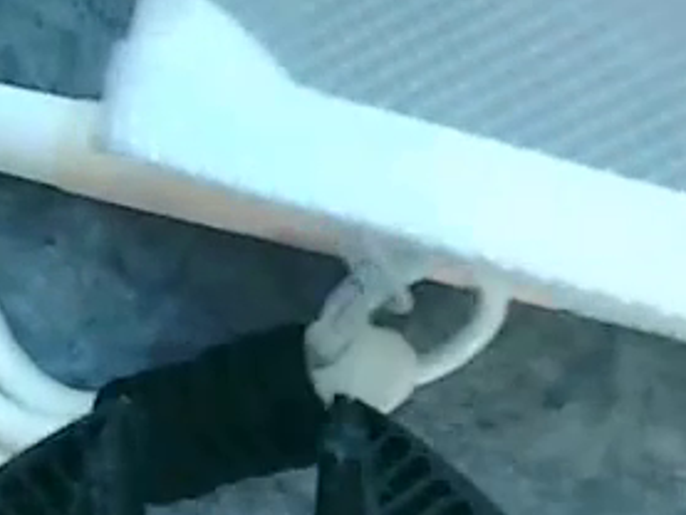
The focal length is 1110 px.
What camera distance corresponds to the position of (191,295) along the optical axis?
5.72 inches

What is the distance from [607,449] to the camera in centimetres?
14.2

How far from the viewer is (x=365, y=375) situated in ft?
0.44

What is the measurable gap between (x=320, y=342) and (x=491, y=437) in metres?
0.03

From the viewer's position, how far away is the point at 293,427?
135mm

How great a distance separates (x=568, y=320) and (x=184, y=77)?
2.24 inches

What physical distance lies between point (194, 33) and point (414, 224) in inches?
1.20

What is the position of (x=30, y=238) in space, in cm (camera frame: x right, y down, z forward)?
(-4.2, -0.2, 14.7)

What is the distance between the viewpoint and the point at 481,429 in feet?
0.47

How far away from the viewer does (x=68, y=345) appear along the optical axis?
5.82 inches

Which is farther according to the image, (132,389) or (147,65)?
(132,389)

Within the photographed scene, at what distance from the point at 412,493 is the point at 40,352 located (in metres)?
0.06

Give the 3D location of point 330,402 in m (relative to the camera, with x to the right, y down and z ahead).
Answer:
(-0.002, 0.017, 0.135)

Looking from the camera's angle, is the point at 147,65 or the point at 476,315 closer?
the point at 147,65

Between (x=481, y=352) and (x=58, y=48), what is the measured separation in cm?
6.7

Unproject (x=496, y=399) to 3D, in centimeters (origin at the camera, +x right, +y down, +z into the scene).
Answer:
(1.9, 1.8, 14.3)

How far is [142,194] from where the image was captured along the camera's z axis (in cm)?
13.8

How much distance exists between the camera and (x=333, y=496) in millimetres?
113

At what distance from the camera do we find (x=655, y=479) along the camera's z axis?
142 millimetres

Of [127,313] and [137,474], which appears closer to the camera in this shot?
[137,474]
